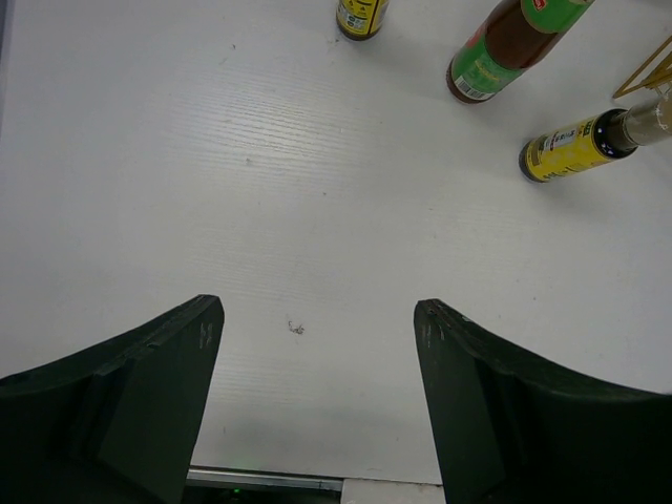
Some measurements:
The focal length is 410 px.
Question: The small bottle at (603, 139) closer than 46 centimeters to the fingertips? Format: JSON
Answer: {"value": true}

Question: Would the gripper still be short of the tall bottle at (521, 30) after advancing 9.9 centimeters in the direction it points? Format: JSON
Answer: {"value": true}

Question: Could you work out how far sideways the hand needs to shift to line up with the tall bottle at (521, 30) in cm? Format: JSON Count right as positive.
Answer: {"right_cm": 13}

